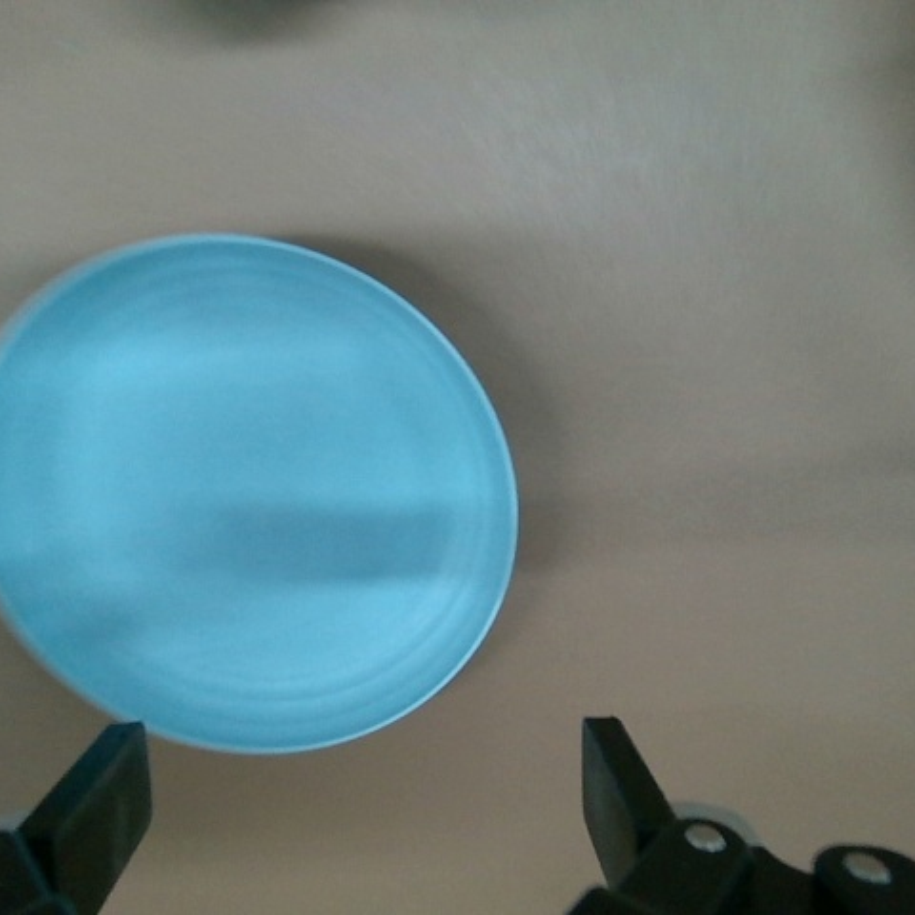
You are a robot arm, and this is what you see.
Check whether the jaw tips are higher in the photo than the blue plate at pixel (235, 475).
No.
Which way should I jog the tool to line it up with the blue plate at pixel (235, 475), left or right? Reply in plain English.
Left, as far as I can tell.
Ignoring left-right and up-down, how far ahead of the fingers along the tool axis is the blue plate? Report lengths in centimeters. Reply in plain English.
Around 12.2 cm to go.
